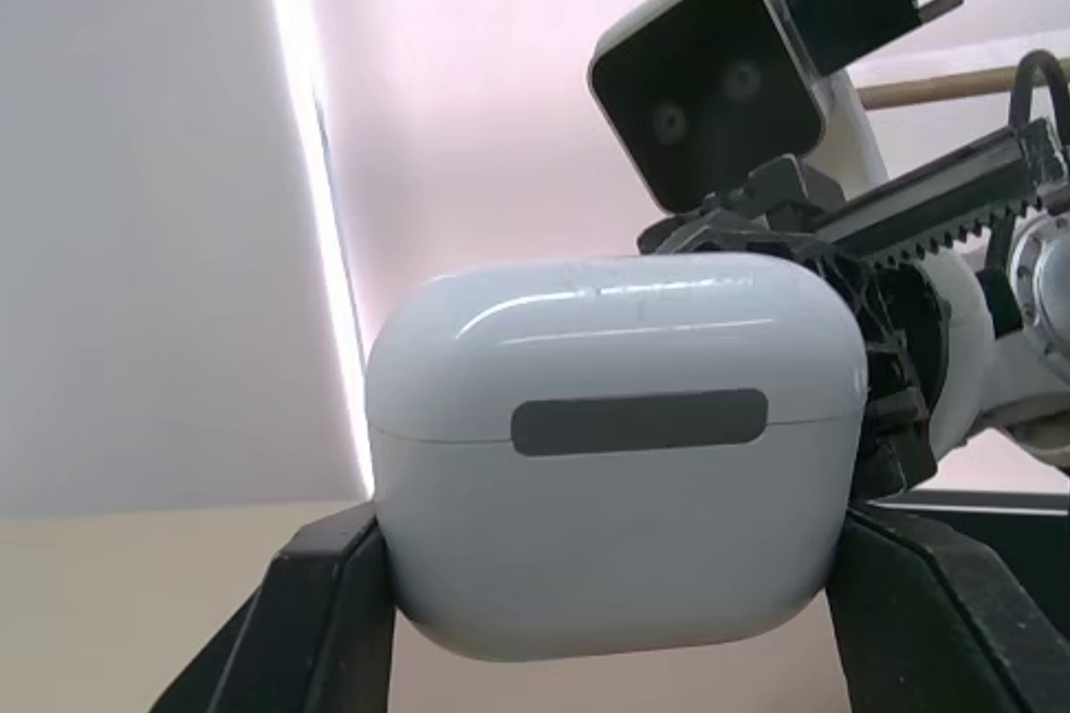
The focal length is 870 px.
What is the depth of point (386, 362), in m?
0.08
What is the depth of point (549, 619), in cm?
9.3
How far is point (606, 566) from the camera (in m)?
0.09
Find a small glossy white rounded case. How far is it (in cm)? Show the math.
Location: (610, 441)
Edges: (375, 473), (858, 436)
Apparent size = √((858 − 375)² + (473 − 436)²) = 484 px
Actual size ≈ 4.9 cm
Distance from the camera = focal length × actual size ÷ apparent size = 870 × 4.9 ÷ 484 = 8.8 cm
